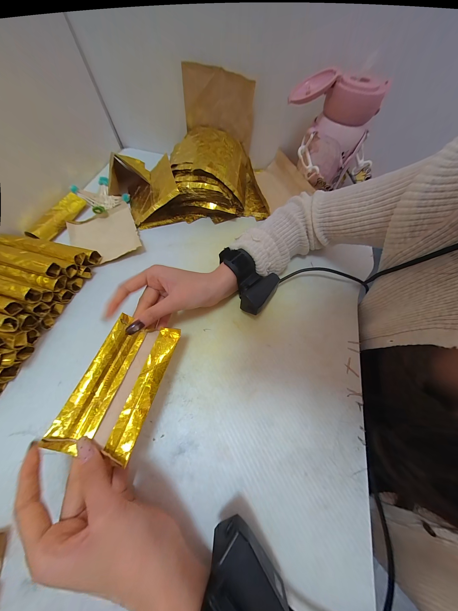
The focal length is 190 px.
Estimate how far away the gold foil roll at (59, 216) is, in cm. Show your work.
Opposite edges: (36, 238), (79, 196)
Physical size: about 11.0 cm
Size in pixels = sqrt((79 - 36)^2 + (238 - 196)^2) = 60 px
Distance = focal length * physical size / size in pixels = 190 * 11.0 / 60 = 34.8 cm
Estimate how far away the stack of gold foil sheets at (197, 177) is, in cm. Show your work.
Opposite edges: (132, 205), (268, 205)
Physical size: about 27.9 cm
Size in pixels = 268 - 132 = 136 px
Distance = focal length * physical size / size in pixels = 190 * 27.9 / 136 = 39.0 cm
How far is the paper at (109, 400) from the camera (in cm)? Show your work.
Opposite edges: (126, 314), (69, 455)
Physical size: about 15.8 cm
Size in pixels = sqrt((126 - 69)^2 + (455 - 314)^2) = 152 px
Distance = focal length * physical size / size in pixels = 190 * 15.8 / 152 = 19.8 cm
